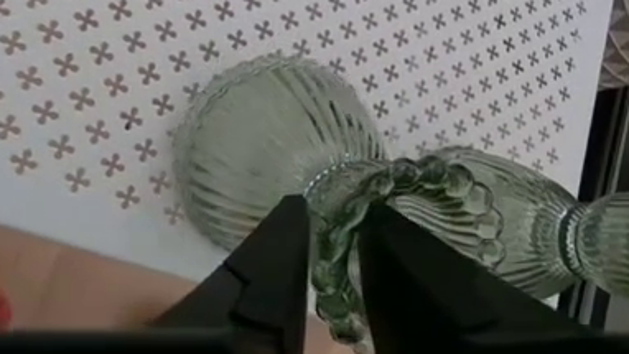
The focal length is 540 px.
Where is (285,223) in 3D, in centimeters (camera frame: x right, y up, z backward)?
(-0.5, -0.8, -9.1)

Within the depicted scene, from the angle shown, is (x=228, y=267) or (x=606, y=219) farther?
(x=606, y=219)

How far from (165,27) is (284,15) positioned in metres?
0.04

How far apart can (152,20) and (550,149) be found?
7.49 inches

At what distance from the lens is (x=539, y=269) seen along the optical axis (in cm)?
18.4

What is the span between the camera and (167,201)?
173mm

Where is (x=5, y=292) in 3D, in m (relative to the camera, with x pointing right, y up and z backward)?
(-0.166, -0.062, -0.282)

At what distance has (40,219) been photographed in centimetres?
15.5

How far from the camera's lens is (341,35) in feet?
0.68

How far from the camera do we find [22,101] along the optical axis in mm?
153

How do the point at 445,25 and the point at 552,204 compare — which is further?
the point at 445,25

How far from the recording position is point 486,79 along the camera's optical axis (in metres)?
0.24

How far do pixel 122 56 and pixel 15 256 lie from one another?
176 millimetres

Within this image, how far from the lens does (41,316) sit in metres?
0.29

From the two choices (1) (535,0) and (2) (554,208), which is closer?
(2) (554,208)

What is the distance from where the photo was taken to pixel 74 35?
0.16 m

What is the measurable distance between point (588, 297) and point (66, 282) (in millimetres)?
419
